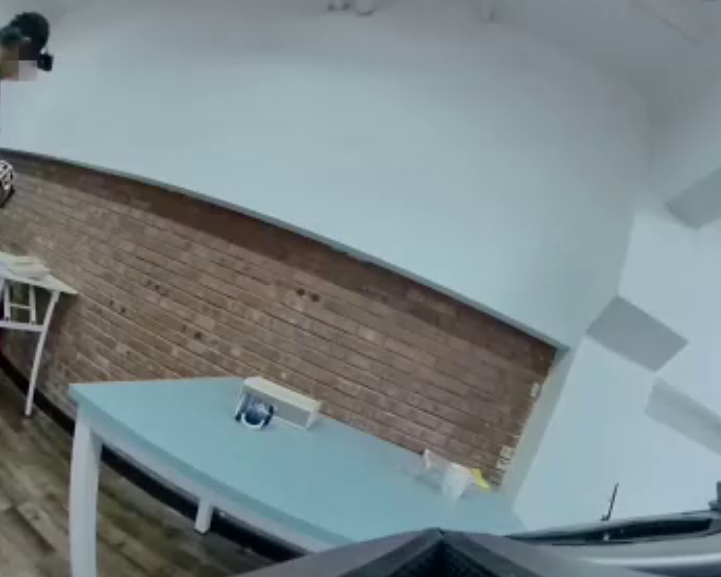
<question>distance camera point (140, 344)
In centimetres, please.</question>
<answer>143.9 centimetres</answer>
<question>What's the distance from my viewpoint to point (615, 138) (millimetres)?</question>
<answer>1267 millimetres</answer>
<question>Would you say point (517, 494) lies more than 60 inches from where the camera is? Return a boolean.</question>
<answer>False</answer>
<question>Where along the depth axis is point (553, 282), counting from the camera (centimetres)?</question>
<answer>112.1 centimetres</answer>
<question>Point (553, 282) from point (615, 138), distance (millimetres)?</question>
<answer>912 millimetres</answer>
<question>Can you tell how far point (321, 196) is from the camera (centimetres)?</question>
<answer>133.7 centimetres</answer>
